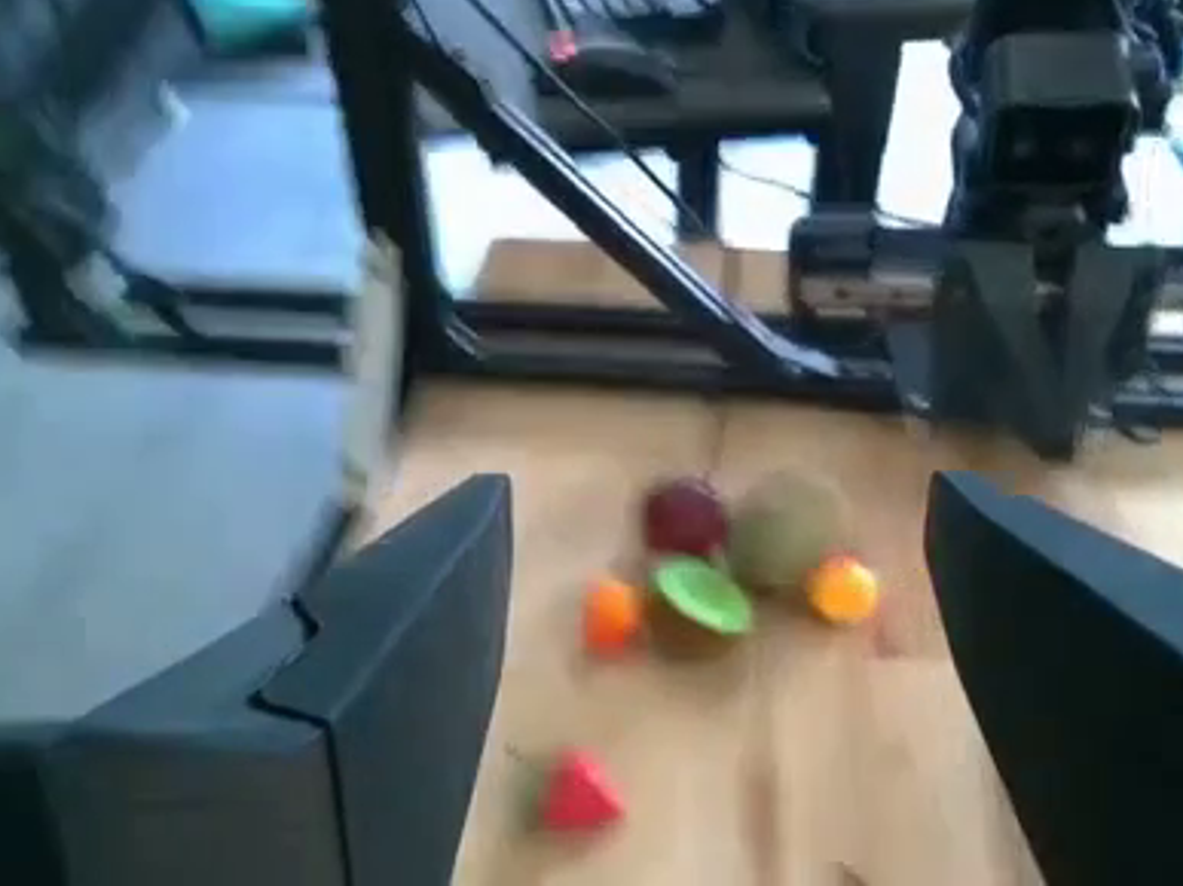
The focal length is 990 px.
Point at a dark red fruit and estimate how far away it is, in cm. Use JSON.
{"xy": [689, 523], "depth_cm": 49.6}
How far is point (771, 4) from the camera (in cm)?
89.9
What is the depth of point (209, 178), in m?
2.718
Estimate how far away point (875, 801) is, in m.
0.416
